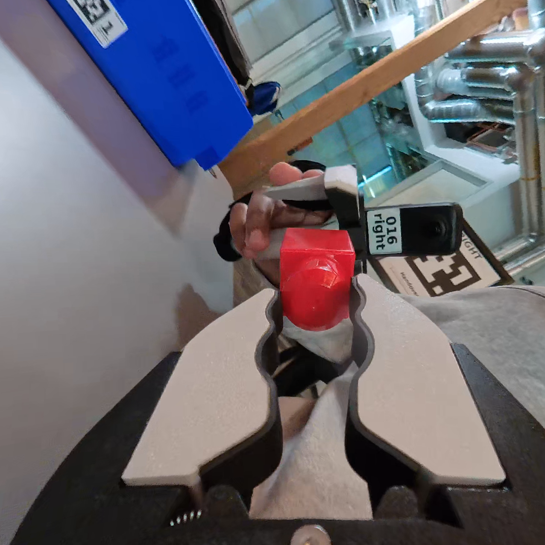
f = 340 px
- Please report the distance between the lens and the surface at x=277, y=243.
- Approx. 26.1 cm.
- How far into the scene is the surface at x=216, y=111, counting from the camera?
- Approx. 38.7 cm.
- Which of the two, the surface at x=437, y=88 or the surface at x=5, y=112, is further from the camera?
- The surface at x=437, y=88.
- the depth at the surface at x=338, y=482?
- Approx. 24.5 cm.
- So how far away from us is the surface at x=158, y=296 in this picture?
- Approx. 23.4 cm.
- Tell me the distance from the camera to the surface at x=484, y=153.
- Approx. 349.0 cm.
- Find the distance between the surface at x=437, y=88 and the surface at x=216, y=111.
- Approx. 425.8 cm.
